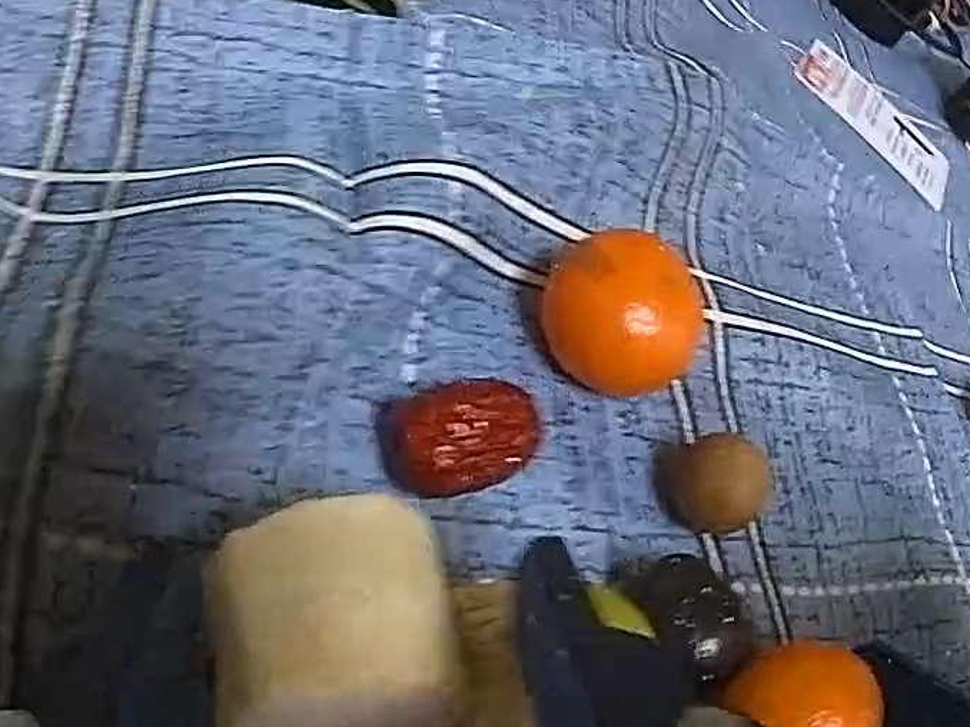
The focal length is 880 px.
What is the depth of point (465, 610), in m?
0.125
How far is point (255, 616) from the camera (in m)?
0.112
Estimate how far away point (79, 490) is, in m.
0.128
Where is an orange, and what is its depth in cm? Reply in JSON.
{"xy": [620, 314], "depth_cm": 17.0}
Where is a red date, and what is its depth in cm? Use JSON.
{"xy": [461, 437], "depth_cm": 15.1}
